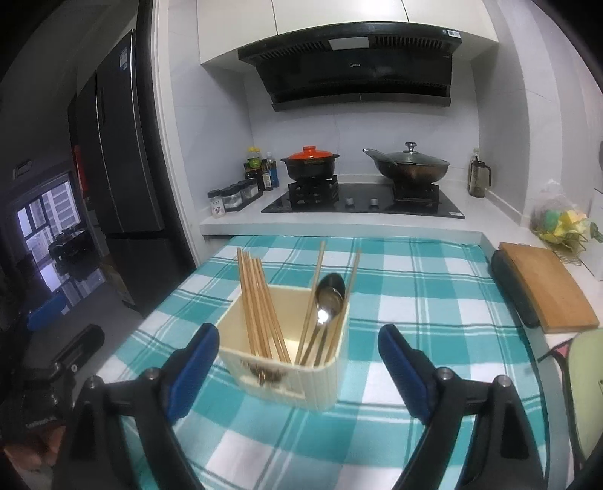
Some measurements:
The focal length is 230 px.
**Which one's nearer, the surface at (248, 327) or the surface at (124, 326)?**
surface at (248, 327)

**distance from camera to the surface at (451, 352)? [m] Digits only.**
0.313

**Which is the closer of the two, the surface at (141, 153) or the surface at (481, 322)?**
surface at (481, 322)

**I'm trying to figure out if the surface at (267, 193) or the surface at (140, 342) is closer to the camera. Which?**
surface at (140, 342)

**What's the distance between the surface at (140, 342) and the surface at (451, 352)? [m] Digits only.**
0.638

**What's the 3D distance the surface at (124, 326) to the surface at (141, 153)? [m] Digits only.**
1.567

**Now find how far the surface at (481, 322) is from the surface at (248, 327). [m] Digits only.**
0.442

